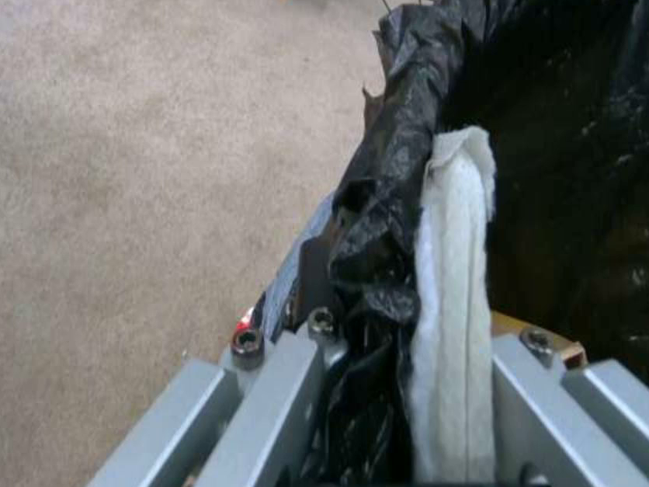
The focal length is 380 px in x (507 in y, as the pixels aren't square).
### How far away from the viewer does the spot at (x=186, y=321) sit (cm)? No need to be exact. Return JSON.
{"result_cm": 55}

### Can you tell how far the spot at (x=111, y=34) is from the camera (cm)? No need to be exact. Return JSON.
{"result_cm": 84}

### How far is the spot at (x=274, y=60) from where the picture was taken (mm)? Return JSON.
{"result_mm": 1004}

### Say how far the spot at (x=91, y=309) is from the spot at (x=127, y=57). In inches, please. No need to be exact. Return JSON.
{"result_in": 19}

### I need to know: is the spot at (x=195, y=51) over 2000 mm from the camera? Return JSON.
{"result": false}

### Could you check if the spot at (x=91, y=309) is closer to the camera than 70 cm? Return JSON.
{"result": true}

